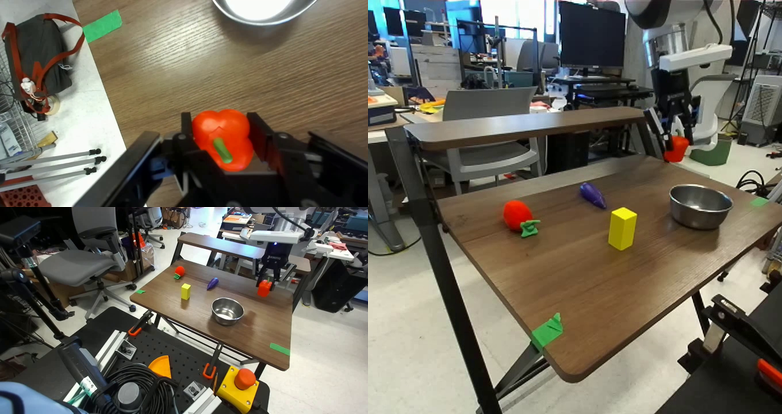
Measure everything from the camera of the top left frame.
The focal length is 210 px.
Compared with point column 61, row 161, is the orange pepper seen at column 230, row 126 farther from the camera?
no
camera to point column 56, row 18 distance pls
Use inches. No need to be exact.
38 inches
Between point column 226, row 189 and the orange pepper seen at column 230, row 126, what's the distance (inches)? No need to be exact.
3 inches
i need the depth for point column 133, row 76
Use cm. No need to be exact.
30 centimetres
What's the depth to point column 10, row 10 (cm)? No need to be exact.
114 centimetres
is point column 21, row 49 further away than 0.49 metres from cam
yes
